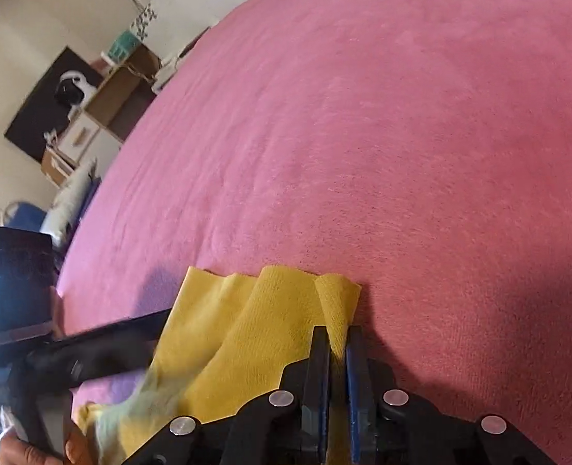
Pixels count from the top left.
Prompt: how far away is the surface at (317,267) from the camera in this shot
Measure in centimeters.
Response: 14.0 cm.

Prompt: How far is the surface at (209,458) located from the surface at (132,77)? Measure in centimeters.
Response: 222.0 cm.

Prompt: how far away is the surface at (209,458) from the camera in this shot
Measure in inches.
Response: 2.3 in.

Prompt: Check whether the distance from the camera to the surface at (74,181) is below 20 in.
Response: No.

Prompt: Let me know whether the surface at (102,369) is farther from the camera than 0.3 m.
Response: No.

